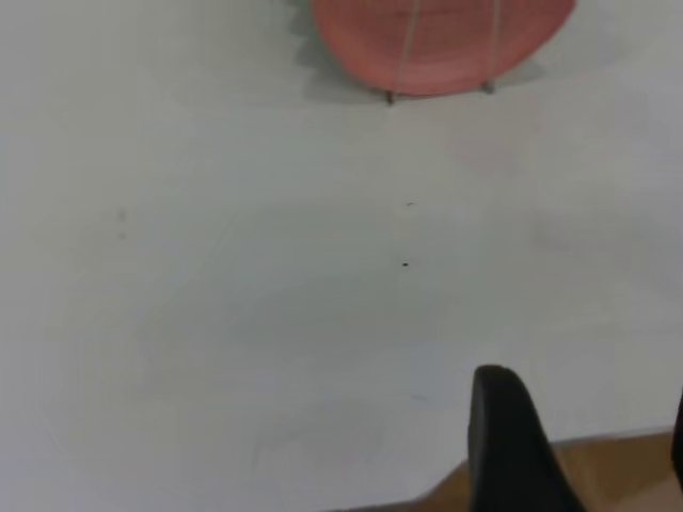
<question>Range to pixel [118, 441] in cm? Format: JSON</question>
<answer>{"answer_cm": 41.5}</answer>
<question>Between pixel [8, 409] and pixel [65, 362], how far is it in cm? Format: JSON</question>
<answer>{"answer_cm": 4.4}</answer>
<question>What's the additional depth of pixel [530, 190] compared with pixel [343, 496] in cm? Format: JSON</question>
<answer>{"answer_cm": 10.0}</answer>
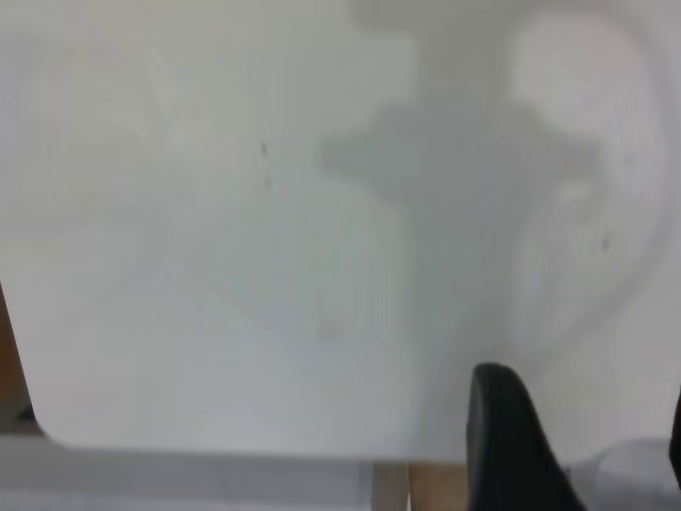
<question>Range to pixel [420, 117] in cm? Format: JSON</question>
<answer>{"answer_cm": 39.6}</answer>
<question>Between pixel [14, 50] and pixel [420, 117], how far is it in cm? Format: JSON</question>
<answer>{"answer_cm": 27.3}</answer>
<question>What's the additional depth of pixel [115, 371] compared with pixel [376, 80] in cm? Format: JSON</question>
<answer>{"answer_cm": 10.0}</answer>
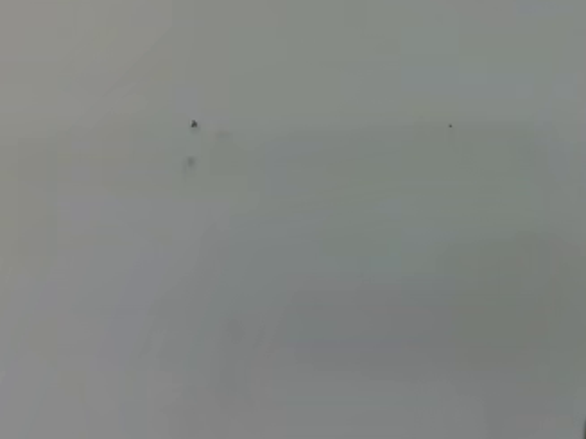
<question>Range to pixel [90, 194] in cm? Format: JSON</question>
<answer>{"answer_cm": 50.8}</answer>
<question>Between pixel [276, 13] and pixel [90, 194], how far is it in cm? Format: JSON</question>
<answer>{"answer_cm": 12.7}</answer>
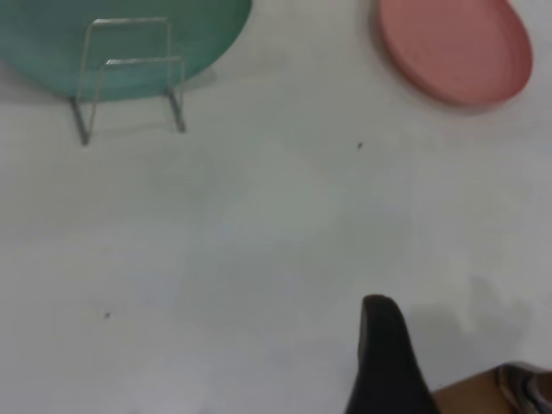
<question>Range to pixel [51, 30] in cm? Format: JSON</question>
<answer>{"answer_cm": 40.9}</answer>
<question>Between pixel [337, 116] and pixel [45, 344], how far is it in cm? Format: JSON</question>
<answer>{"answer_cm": 33.8}</answer>
